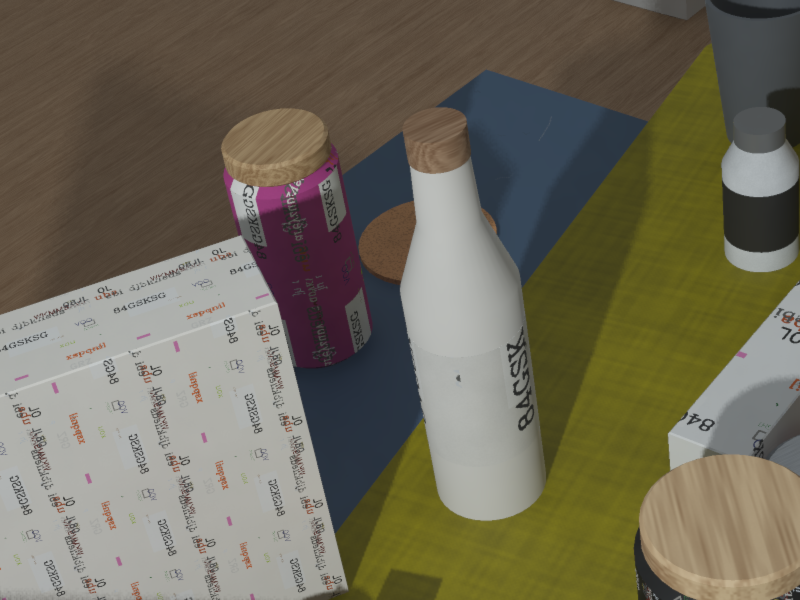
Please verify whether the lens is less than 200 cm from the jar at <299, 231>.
Yep.
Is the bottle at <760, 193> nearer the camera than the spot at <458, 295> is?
Nope.
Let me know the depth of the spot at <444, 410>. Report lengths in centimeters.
Around 84.5 cm.
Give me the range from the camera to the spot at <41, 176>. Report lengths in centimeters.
Around 264.4 cm.
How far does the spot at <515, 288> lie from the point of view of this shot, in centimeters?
Around 81.4 cm.
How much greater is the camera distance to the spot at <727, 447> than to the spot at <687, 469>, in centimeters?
Around 11.3 cm.
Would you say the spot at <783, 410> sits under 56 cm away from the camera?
Nope.
